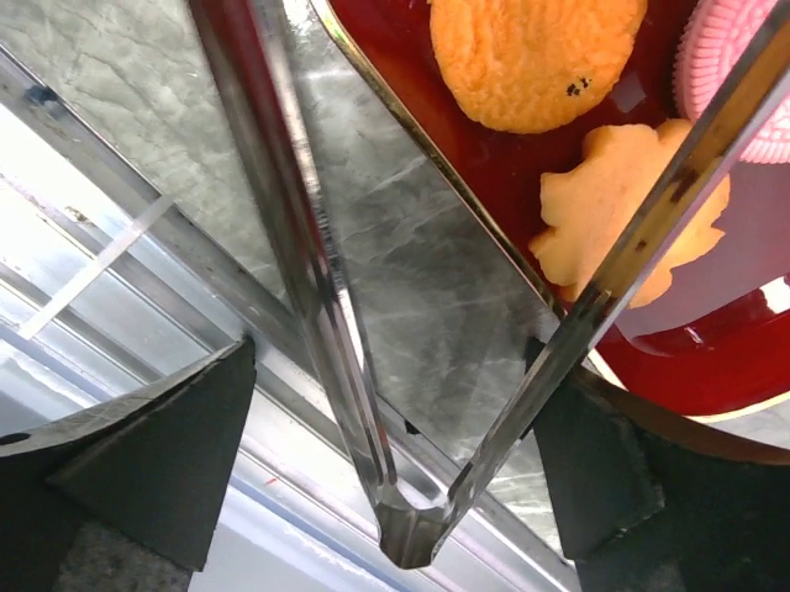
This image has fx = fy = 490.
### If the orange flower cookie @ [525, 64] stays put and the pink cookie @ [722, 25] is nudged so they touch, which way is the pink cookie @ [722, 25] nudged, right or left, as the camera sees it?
left

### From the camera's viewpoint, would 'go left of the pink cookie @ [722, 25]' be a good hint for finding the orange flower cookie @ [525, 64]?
yes

